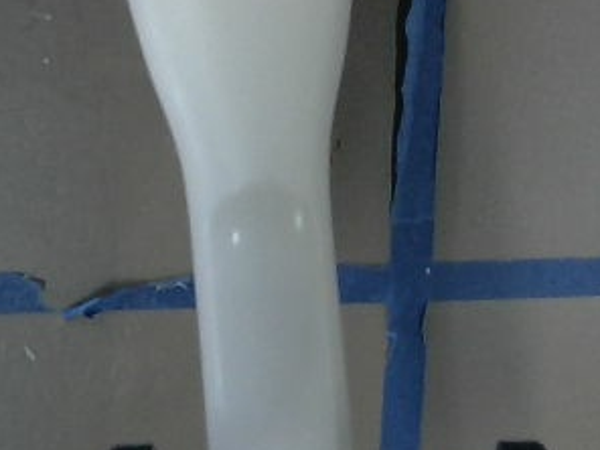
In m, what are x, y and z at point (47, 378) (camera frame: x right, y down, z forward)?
(-0.058, 0.035, 0.217)

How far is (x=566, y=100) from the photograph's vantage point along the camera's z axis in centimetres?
20.8

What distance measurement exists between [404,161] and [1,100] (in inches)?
3.46

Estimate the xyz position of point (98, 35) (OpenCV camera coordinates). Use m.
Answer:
(-0.042, -0.039, 0.191)

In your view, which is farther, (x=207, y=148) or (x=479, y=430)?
(x=479, y=430)

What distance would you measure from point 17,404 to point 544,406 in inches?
4.95

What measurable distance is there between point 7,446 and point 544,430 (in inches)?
5.09

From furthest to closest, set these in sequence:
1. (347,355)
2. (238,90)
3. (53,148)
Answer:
(347,355)
(53,148)
(238,90)

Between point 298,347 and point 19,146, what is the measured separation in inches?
3.74

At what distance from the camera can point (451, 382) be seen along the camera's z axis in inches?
9.04

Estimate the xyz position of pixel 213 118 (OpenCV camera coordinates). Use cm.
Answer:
(-1.2, -1.5, 12.7)

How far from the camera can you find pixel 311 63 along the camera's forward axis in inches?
5.02

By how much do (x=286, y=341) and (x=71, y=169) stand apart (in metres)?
0.089

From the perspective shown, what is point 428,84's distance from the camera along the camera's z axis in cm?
20.3

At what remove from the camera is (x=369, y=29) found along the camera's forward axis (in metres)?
0.197

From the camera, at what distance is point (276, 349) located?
0.428 feet

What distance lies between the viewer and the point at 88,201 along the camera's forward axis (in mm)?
203

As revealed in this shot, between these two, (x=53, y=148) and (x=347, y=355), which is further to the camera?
(x=347, y=355)

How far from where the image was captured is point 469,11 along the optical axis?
0.198 m

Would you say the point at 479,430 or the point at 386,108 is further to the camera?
the point at 479,430

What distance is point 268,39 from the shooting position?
12.5cm

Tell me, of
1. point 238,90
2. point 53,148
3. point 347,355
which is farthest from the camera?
point 347,355
